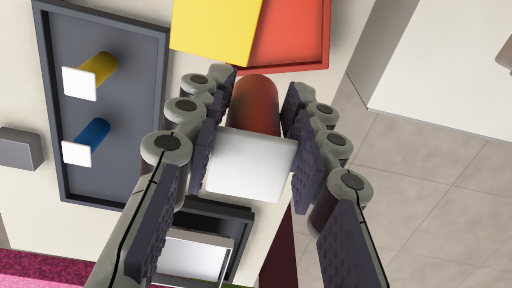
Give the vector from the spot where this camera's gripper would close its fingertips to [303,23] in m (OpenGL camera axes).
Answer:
(0.049, 0.111, -0.181)

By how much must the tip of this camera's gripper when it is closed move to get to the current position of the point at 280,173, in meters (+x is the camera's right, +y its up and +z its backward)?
(0.010, -0.028, 0.018)

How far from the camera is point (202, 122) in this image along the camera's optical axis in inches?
4.48

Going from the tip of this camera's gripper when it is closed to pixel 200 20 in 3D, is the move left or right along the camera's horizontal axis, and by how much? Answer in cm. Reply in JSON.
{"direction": "left", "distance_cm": 5.6}

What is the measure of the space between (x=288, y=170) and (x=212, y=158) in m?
0.03

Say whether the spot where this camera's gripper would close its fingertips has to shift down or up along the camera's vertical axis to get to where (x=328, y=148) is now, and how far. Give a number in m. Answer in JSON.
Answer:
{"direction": "down", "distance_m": 0.018}

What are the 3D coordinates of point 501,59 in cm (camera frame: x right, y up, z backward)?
(11.8, 4.1, -15.0)

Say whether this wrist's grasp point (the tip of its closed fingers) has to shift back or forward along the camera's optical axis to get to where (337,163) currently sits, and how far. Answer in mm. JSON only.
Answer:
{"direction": "back", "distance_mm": 39}

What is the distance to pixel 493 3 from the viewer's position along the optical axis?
51.1cm

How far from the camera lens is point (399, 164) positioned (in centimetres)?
138.6

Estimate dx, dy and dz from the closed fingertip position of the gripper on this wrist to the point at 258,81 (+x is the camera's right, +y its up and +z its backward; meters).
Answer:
(0.001, 0.018, -0.024)

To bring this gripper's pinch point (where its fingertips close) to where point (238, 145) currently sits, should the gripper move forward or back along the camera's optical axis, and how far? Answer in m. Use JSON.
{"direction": "back", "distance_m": 0.026}

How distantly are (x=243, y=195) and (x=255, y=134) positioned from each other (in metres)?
0.03

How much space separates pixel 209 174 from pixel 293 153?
0.04 metres

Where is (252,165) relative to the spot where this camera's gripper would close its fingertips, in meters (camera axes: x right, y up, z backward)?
(-0.002, -0.025, 0.020)

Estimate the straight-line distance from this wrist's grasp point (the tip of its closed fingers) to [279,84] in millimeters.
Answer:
277

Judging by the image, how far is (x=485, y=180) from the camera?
56.16 inches

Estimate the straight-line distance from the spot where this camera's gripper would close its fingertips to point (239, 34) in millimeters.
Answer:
195

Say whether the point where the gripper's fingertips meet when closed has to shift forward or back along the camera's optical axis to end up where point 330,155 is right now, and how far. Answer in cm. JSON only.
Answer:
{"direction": "back", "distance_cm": 3.7}

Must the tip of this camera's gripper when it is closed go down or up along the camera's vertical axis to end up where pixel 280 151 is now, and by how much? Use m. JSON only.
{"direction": "down", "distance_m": 0.019}
